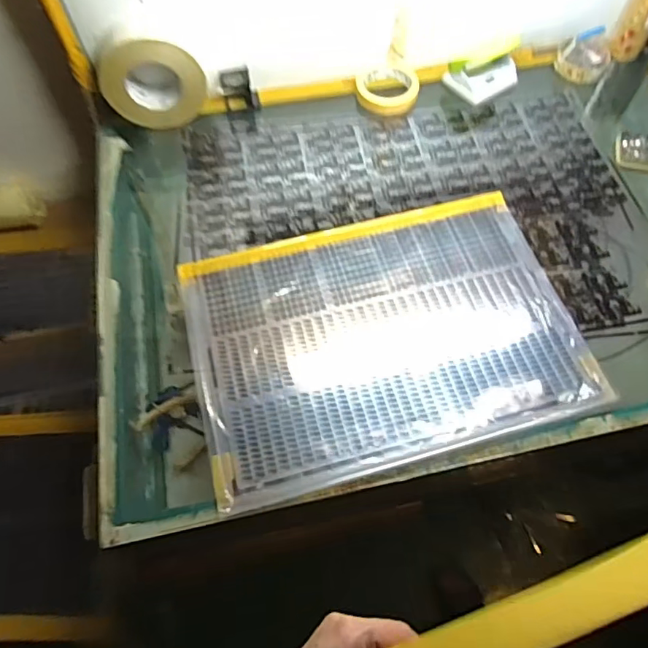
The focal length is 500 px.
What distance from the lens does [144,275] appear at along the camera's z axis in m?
0.861

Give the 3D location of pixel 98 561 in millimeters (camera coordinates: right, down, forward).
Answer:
(-434, 456, 959)

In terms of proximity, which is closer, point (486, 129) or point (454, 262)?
point (454, 262)

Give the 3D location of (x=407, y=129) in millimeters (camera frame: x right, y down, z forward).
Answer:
(132, -306, 786)

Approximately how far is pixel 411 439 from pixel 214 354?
0.252 metres

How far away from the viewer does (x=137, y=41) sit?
685 millimetres

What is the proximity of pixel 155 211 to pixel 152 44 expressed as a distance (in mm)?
314

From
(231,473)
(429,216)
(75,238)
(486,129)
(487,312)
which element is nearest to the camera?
(231,473)

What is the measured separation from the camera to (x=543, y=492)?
1.303 metres

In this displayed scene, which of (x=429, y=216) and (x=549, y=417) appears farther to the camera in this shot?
(x=429, y=216)

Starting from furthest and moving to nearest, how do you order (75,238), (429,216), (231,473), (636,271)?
(75,238)
(636,271)
(429,216)
(231,473)

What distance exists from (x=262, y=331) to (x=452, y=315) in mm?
240

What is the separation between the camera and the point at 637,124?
1.058 meters

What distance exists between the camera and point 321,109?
850 millimetres

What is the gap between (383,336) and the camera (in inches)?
24.28

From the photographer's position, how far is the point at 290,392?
0.579 metres

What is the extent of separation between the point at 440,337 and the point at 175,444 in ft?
1.343

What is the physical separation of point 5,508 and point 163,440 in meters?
0.395

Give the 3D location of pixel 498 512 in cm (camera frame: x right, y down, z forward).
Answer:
(46.3, 50.0, 132.3)

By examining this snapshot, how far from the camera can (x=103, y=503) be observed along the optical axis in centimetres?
53.3

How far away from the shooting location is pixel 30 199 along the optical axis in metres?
0.941

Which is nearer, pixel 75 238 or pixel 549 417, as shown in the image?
pixel 549 417

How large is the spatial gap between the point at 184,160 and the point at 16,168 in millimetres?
393
